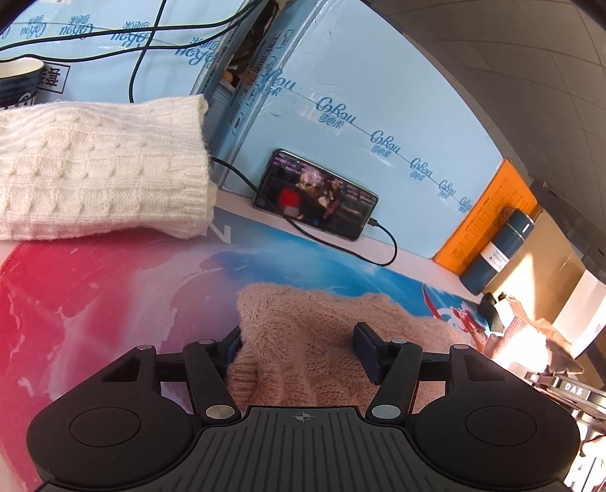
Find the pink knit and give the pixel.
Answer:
[303, 341]

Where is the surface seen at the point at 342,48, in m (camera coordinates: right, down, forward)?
(0.040, -0.225, 0.237)

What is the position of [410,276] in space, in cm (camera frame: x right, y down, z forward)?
(16.1, 2.4, 40.9)

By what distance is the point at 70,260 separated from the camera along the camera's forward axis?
0.128 meters

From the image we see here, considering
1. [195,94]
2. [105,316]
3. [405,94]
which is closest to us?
[105,316]

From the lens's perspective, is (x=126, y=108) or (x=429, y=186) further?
(x=429, y=186)

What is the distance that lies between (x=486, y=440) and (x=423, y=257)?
54.4 cm

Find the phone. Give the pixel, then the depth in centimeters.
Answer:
(316, 195), 33.5 centimeters

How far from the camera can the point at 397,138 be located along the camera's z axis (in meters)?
0.335

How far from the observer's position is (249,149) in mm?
287

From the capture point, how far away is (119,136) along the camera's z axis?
13.5 centimetres

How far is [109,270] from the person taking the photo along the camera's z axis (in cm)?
14.2

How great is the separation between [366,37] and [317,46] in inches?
2.36

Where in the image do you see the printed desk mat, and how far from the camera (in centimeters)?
(114, 295), 13.2 centimeters

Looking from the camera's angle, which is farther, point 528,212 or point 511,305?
point 528,212

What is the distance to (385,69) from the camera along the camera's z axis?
0.872 feet

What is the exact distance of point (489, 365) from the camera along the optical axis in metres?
0.077

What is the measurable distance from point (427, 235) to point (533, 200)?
0.341 m

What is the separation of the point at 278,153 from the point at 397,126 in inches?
6.37

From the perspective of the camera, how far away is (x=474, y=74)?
8.829 ft

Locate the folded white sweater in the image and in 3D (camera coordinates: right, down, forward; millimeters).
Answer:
[102, 167], at (-115, -53, 125)
